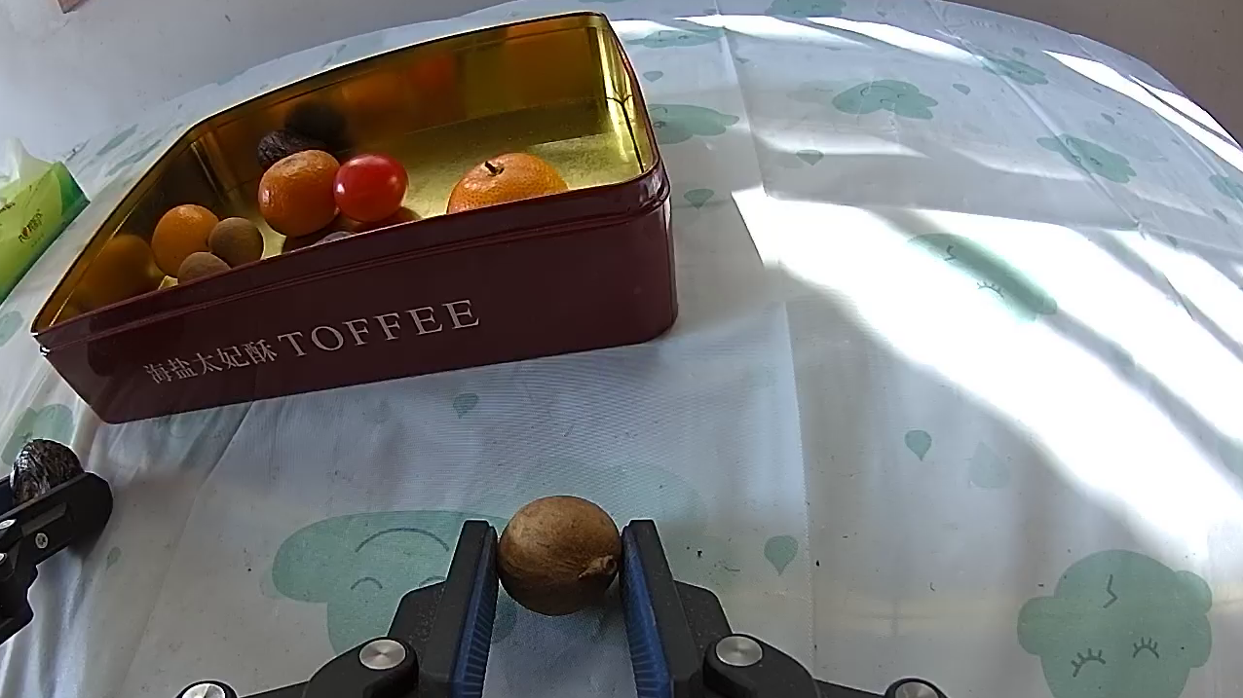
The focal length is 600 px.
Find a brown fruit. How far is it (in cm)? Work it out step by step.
Pixel: (557, 558)
Opposite edges: (559, 496), (559, 614)
Size in pixels = 614 − 496 = 118 px
Physical size ≈ 2.3 cm
Depth = focal length × physical size / size in pixels = 600 × 2.3 / 118 = 11.7 cm
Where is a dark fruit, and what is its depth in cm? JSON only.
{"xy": [43, 461], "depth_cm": 15.2}
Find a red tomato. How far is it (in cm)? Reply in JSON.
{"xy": [367, 189], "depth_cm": 22.2}
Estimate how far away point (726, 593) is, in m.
0.118
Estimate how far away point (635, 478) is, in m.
0.141
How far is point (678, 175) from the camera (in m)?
0.222
